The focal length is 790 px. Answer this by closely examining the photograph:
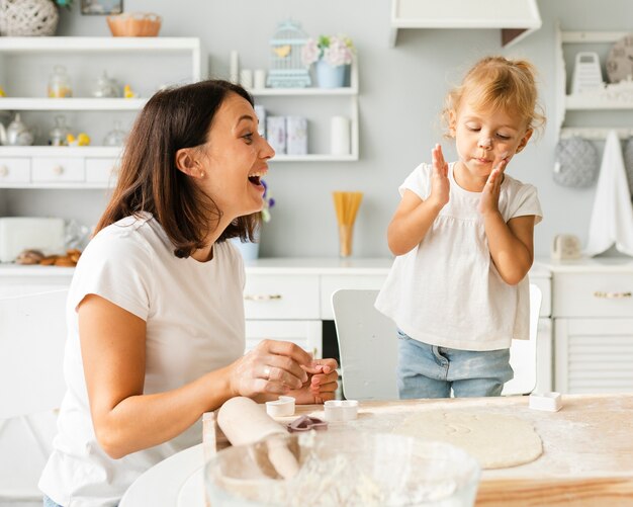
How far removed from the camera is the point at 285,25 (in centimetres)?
353

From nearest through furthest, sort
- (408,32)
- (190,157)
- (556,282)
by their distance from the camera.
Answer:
(190,157) → (556,282) → (408,32)

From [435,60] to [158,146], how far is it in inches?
96.0

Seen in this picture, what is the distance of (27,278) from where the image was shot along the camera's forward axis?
3186mm

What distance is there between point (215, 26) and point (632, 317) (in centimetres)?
219

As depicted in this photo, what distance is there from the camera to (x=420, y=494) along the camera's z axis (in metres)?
0.57

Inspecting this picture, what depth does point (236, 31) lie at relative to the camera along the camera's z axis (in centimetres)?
362

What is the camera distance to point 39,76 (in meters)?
3.66

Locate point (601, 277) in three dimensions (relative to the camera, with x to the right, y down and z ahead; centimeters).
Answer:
(108, 9, 302)

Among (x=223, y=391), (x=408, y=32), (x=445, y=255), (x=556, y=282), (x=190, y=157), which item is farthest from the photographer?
(x=408, y=32)

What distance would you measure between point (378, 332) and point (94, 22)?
235 cm

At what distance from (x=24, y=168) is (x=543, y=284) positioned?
221cm

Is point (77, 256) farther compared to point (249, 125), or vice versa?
point (77, 256)

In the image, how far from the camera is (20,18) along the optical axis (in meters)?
3.44

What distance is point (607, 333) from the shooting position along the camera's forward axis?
3.03 meters

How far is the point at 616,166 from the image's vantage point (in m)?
3.46

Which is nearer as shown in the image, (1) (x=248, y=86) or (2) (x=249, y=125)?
(2) (x=249, y=125)

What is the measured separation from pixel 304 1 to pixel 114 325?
2.74m

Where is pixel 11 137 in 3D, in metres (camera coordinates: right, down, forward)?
(-1.33, -0.51, 3.46)

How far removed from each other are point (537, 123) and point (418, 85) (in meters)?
0.59

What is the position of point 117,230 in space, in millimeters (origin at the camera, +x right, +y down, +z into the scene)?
(-324, -38, 1292)

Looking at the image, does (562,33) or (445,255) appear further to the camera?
(562,33)

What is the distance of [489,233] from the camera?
1.80m
